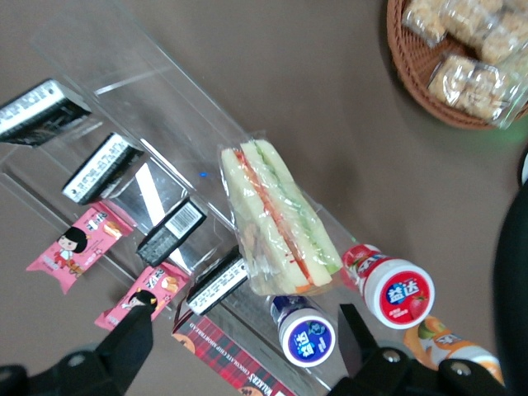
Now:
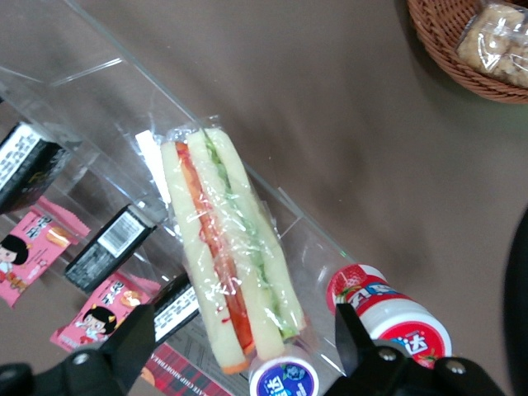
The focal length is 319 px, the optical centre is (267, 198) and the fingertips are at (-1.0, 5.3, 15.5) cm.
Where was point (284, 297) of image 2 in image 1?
[326, 248]
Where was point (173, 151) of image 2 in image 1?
[233, 155]
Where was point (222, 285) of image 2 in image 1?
[285, 240]
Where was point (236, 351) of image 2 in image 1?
[302, 278]
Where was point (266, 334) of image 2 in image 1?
[318, 270]
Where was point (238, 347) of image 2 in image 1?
[303, 276]
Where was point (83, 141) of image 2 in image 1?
[145, 151]
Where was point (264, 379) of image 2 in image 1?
[294, 334]
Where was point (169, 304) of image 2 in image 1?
[217, 277]
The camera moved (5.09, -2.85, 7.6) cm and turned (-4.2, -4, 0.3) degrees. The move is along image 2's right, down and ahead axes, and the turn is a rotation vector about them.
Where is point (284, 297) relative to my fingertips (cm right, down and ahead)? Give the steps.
In image 1: (326, 248)
Lens distortion: small
Without the rotation = (326, 248) rotated by (4.2, 4, -0.3) degrees = (349, 224)
Disparity in y = 224 - 297 = -73 px
Pixels from centre = 224 - 198 = 26 px
Depth = (focal length * move down - pixels from centre * move ahead) / disparity = (319 * (-2.85) - 26 * 7.6) / (-73) = (-909.15 - 197.6) / (-73) = -1106.75 / (-73) = 15.2 cm
Right of the camera = (x - centre x) * depth / focal length = (284 - 267) * 15.2 / 319 = 0.8 cm
Down from the camera = (y - centre y) * depth / focal length = (297 - 198) * 15.2 / 319 = 4.7 cm
Offset = (right, down, depth) - fingertips = (0.8, 4.7, 15.2) - (-1.0, 5.3, 15.5) = (1.8, -0.6, -0.3) cm
Between the fingers? yes
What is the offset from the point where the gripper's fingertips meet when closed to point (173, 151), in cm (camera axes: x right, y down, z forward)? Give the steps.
In image 1: (233, 155)
Lens distortion: small
Without the rotation = (233, 155) rotated by (4.2, 4, -0.3) degrees = (255, 131)
Disparity in x = 255 - 173 = 82 px
Pixels from centre = 255 - 267 = -12 px
Depth = (focal length * move right - pixels from centre * move ahead) / disparity = (319 * 5.09 - (-12) * 7.6) / 82 = (1623.71 - (-91.2)) / 82 = 1714.91 / 82 = 20.9 cm
Right of the camera = (x - centre x) * depth / focal length = (173 - 267) * 20.9 / 319 = -6.2 cm
Down from the camera = (y - centre y) * depth / focal length = (151 - 198) * 20.9 / 319 = -3.1 cm
Offset = (right, down, depth) - fingertips = (-6.2, -3.1, 20.9) - (-1.0, 5.3, 15.5) = (-5.2, -8.4, 5.4) cm
Between the fingers? no
